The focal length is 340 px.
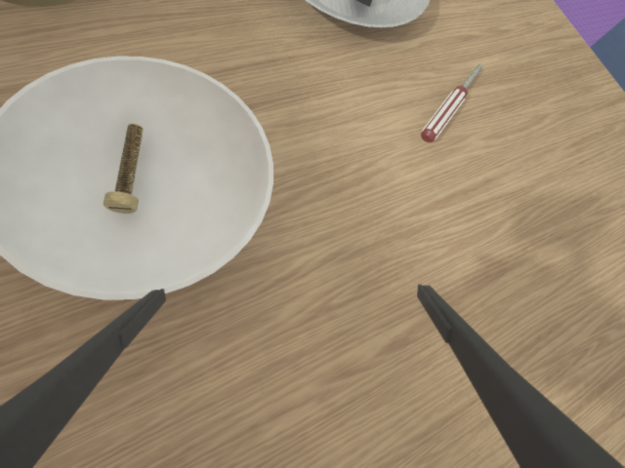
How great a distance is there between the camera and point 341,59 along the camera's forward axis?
0.320 m

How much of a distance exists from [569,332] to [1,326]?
1.306 ft

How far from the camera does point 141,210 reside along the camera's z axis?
228 mm

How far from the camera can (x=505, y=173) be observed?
1.050ft

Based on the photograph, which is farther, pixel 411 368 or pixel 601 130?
pixel 601 130

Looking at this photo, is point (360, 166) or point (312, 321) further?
point (360, 166)

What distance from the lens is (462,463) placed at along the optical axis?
0.738 feet

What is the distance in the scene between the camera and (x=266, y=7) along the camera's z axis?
1.052 feet

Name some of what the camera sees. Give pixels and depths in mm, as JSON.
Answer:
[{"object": "bolt", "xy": [126, 174], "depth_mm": 217}, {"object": "screwdriver", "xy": [447, 109], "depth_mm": 311}, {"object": "bowl", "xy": [175, 185], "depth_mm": 239}]

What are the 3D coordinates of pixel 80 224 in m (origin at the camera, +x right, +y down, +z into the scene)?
(-0.146, -0.006, 0.214)

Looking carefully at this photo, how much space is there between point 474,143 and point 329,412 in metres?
0.269

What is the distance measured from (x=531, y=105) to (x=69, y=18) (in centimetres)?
43.7

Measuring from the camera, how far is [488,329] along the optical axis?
0.860 ft

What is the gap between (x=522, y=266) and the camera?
289 millimetres

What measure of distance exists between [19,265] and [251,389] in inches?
5.54

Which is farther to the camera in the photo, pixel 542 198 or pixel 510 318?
pixel 542 198

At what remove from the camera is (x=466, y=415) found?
0.774 ft

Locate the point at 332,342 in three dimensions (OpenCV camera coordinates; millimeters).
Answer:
(14, 74, 232)
